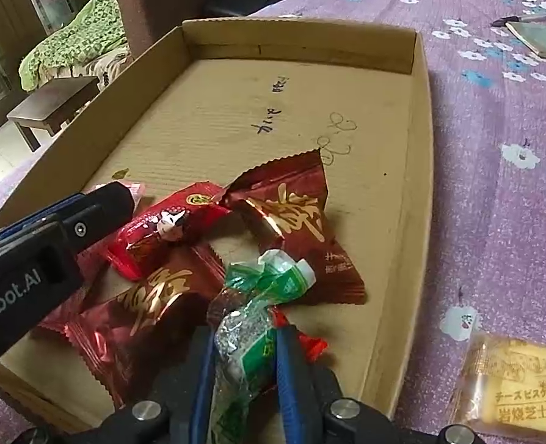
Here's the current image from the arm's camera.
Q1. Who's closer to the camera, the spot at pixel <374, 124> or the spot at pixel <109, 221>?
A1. That would be the spot at pixel <109, 221>.

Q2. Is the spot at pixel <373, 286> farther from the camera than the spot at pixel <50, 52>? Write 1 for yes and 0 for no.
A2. 0

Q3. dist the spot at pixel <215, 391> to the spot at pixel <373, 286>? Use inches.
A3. Estimated: 3 inches.

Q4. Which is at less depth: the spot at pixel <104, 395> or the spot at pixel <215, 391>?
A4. The spot at pixel <215, 391> is closer to the camera.

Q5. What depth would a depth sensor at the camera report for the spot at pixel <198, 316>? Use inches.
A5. I'd say 5 inches.

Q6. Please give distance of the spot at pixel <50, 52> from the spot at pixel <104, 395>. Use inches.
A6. Roughly 89 inches in a straight line.

